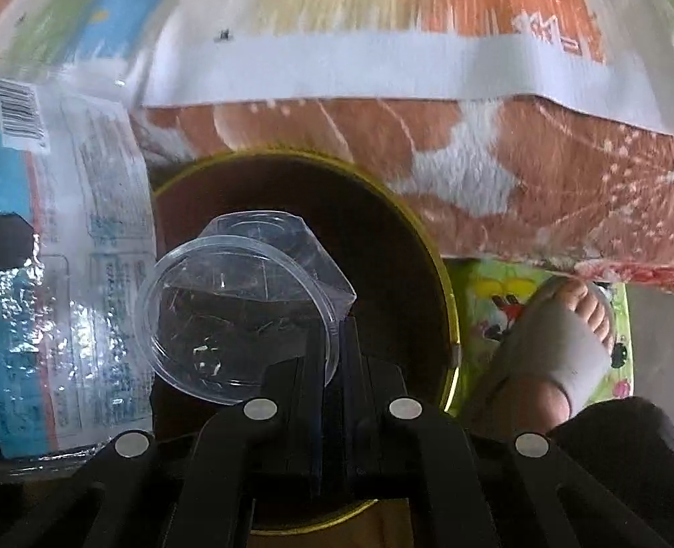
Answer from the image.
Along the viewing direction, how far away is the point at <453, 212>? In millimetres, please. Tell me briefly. From the lens, the point at <453, 212> is about 253 millimetres away.
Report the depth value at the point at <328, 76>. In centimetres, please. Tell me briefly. The point at <328, 76> appears at a camera distance of 20.3 centimetres.
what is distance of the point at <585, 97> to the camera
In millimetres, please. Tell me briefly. Seen from the camera, the point at <585, 97> lies at a depth of 171 millimetres.
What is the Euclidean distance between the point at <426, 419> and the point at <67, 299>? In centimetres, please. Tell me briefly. distance from the point at <426, 419> to the point at <67, 299> is roughly 13.3 centimetres
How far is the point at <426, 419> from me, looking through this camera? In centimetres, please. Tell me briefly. The point at <426, 419> appears at a camera distance of 7.8 centimetres.
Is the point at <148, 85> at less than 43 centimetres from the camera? yes
